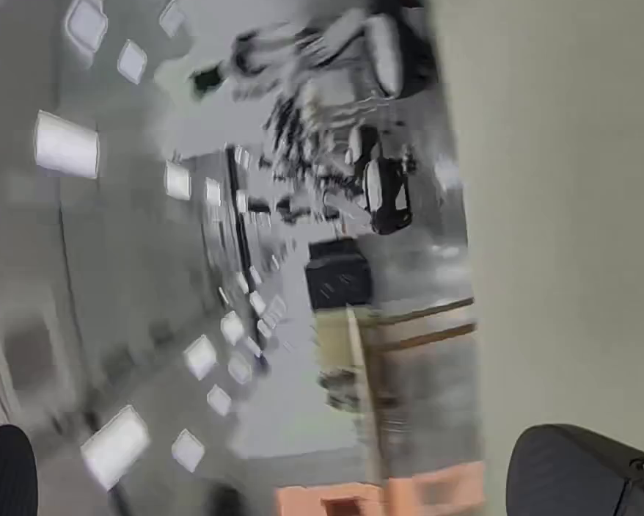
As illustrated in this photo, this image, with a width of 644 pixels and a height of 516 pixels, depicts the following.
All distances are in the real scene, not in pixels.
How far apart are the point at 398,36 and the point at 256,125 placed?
400.9 centimetres

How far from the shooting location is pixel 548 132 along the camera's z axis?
1.912 feet

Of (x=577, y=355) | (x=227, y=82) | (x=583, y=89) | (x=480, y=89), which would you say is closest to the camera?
(x=583, y=89)

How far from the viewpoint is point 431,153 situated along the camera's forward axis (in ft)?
10.001

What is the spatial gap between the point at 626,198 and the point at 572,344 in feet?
1.021

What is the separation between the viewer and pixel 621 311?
0.478 meters

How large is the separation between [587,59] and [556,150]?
174 millimetres

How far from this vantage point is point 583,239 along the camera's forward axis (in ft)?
1.807

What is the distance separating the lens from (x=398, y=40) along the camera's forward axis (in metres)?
2.189

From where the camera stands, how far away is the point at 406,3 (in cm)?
218.1

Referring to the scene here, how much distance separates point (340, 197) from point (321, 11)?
1858mm

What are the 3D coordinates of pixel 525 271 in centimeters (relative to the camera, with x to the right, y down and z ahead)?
(41.8, 3.4, 79.8)

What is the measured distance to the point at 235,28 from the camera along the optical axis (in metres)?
3.579

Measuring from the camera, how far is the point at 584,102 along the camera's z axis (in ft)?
1.515

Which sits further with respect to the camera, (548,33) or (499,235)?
(499,235)

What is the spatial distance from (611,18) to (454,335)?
1.676m

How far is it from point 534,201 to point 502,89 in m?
0.213

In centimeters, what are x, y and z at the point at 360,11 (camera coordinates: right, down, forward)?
(27.9, -154.5, 233.0)

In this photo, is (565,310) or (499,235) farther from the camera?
(499,235)

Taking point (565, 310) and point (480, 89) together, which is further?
point (480, 89)

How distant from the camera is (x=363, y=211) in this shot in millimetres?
3887

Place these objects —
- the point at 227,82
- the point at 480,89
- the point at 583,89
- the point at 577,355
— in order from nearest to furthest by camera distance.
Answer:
1. the point at 583,89
2. the point at 577,355
3. the point at 480,89
4. the point at 227,82

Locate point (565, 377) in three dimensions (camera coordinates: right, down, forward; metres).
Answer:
(0.453, 0.225, 0.677)
